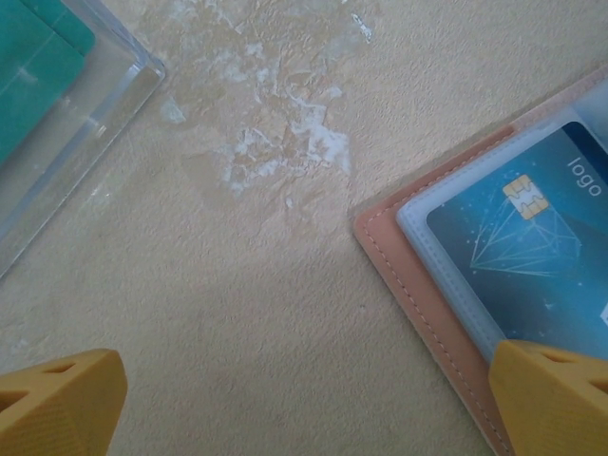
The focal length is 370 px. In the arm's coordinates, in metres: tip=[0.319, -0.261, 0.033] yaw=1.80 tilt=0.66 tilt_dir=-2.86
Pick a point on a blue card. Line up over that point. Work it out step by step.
Blue card: at (532, 228)
Where the gripper would land: (305, 352)
Gap right in the picture ~ 0.062 m
Gap up in the picture ~ 0.034 m
Picture right, in the arm's axes = (cos(yaw), sin(yaw)) = (cos(1.80), sin(1.80)) = (-0.227, 0.974)
Picture up, in the arm's axes = (-sin(yaw), cos(yaw)) = (-0.974, -0.227)
Move = gap right * picture right + gap up * picture up = 0.062 * (-0.227, 0.974) + 0.034 * (-0.974, -0.227) = (-0.047, 0.053) m
Goal = tip + move = (0.319, -0.261) + (-0.047, 0.053) = (0.272, -0.208) m
Distance to move = sqrt((-0.047)**2 + 0.053**2) = 0.071 m
Lined up before moving (within 0.02 m)? 0.071 >= 0.02, so no
